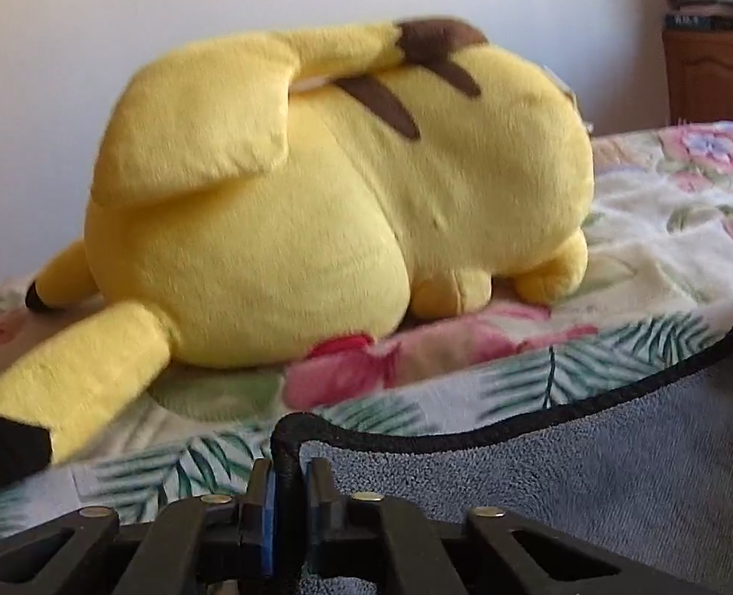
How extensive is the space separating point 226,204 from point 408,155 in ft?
0.426

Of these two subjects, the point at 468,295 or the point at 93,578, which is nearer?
the point at 93,578

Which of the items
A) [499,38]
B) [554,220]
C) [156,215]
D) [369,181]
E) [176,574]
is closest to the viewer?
[176,574]

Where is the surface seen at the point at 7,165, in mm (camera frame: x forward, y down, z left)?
(1176, -364, 907)

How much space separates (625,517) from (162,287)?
26.9cm

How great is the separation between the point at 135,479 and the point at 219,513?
0.170m

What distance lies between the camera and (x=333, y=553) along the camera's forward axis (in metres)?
0.094

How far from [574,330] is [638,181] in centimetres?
39.7

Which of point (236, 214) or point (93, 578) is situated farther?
point (236, 214)

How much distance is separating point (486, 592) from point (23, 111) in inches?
57.86

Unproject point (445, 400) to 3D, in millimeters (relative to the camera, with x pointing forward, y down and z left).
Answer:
(272, 51, -40)

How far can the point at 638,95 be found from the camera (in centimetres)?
151.8

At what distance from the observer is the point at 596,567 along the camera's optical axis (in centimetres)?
7.4

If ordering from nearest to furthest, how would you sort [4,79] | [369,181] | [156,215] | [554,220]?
1. [156,215]
2. [369,181]
3. [554,220]
4. [4,79]

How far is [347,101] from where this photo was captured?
1.214 ft

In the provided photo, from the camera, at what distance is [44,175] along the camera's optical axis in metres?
1.216

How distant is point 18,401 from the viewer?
24.4 centimetres

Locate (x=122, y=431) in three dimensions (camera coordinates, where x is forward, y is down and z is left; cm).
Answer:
(27.9, 7.4, 13.5)

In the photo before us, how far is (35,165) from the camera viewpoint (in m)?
1.200

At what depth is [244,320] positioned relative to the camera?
32.3 cm

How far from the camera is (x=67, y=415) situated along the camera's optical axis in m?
0.255

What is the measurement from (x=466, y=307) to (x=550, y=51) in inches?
52.49

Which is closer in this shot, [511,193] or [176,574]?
[176,574]
